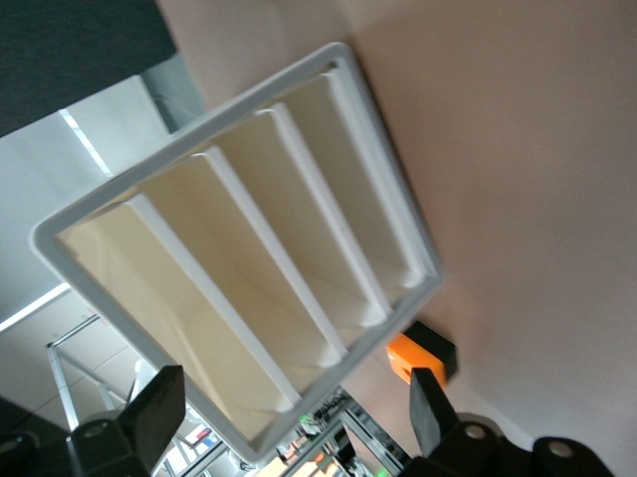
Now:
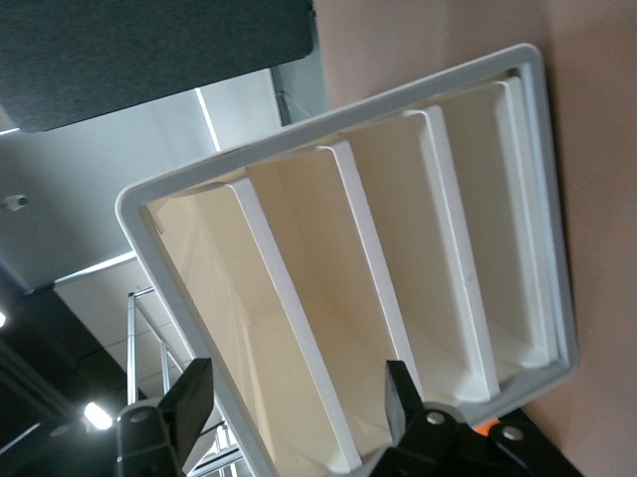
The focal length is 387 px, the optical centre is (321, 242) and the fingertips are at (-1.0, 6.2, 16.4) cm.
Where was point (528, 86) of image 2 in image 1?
[346, 74]
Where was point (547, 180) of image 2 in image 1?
[381, 140]
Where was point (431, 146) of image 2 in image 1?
[285, 134]
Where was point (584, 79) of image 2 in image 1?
[382, 63]
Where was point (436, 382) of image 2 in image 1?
[345, 318]
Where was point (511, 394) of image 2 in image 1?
[401, 309]
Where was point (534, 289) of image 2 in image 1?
[397, 225]
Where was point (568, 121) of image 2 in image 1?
[382, 94]
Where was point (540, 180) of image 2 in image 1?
[376, 141]
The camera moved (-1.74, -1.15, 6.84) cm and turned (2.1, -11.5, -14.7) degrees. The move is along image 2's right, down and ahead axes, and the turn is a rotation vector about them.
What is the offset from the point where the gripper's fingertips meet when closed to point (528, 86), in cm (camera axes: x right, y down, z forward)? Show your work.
In image 1: (346, 74)
Lens distortion: small
With the camera's turn undone = (346, 74) rotated by (-2.1, 11.5, 14.7) degrees = (466, 106)
Parallax in x = 466 - 528 = -62 px
Pixels from centre = 466 - 321 = 145 px
Depth = (focal length * move right - pixels from centre * move ahead) / parallax = (387 * (-1.74) - 145 * 6.84) / (-62) = (-673.38 - 991.8) / (-62) = -1665.18 / (-62) = 26.9 cm
Right of the camera ≈ 14.6 cm
Down from the camera ≈ -10.9 cm
Offset = (right, down, depth) - fingertips = (14.6, -10.9, 26.9) - (-1.0, 6.2, 16.4) = (15.6, -17.1, 10.5) cm
Between the fingers? no
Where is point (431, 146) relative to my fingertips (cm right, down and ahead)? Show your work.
In image 1: (285, 134)
Lens distortion: small
With the camera's turn undone = (285, 134) rotated by (-2.1, 11.5, 14.7) degrees = (389, 153)
Parallax in x = 389 - 431 = -42 px
Pixels from centre = 389 - 321 = 68 px
Depth = (focal length * move right - pixels from centre * move ahead) / parallax = (387 * (-1.74) - 68 * 6.84) / (-42) = (-673.38 - 465.12) / (-42) = -1138.5 / (-42) = 27.1 cm
Right of the camera = (x - centre x) * depth / focal length = (431 - 321) * 27.1 / 387 = 7.7 cm
Down from the camera = (y - centre y) * depth / focal length = (146 - 242) * 27.1 / 387 = -6.7 cm
Offset = (right, down, depth) - fingertips = (7.7, -6.7, 27.1) - (-1.0, 6.2, 16.4) = (8.7, -12.9, 10.7) cm
Between the fingers? no
